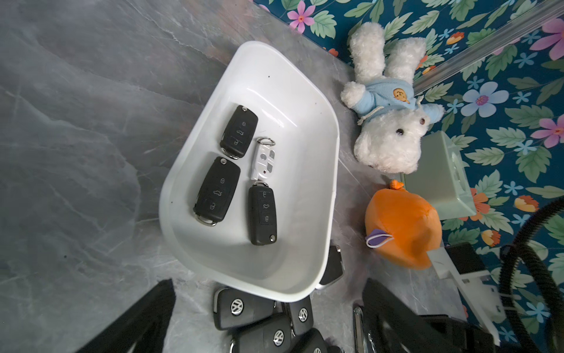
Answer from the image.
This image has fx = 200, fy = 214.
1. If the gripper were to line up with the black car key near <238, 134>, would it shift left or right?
left
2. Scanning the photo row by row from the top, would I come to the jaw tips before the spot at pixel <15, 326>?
yes
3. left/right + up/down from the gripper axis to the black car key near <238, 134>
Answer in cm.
left: 4.2 cm; up: 2.5 cm
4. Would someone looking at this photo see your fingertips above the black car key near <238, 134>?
no
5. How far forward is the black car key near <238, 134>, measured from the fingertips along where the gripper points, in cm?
17.2 cm
